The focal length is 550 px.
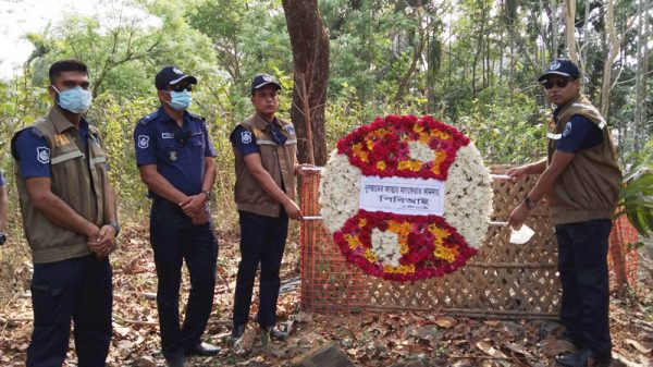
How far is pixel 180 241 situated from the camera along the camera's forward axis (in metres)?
3.91

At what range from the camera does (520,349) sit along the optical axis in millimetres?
4121

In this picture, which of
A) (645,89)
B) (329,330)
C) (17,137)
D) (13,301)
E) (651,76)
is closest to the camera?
(17,137)

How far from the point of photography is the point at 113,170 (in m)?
8.59

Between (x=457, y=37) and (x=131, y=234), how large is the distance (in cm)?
2438

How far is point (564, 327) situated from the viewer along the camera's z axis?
4.42 metres

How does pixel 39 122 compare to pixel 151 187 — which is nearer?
pixel 39 122

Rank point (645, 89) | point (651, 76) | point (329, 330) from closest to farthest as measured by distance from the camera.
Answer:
point (329, 330) → point (645, 89) → point (651, 76)

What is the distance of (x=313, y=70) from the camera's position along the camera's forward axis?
609 cm

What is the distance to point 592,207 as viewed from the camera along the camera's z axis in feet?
12.4

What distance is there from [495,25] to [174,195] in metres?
26.9

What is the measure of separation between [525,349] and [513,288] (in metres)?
0.57

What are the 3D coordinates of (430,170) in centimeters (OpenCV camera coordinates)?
(68, -9, 363)

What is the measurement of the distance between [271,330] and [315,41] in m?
3.17

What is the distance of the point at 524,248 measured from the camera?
15.0 ft

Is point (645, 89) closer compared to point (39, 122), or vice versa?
point (39, 122)

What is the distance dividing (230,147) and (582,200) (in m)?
5.50

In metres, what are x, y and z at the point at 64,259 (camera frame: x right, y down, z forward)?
(-1.49, 0.43, 3.15)

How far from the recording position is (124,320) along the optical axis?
16.3ft

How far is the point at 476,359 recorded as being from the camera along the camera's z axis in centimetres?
398

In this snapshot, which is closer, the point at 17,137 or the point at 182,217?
the point at 17,137

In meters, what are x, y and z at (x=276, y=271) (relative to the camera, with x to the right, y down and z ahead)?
(-0.40, 0.70, 4.43)

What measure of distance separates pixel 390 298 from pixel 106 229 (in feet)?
8.21
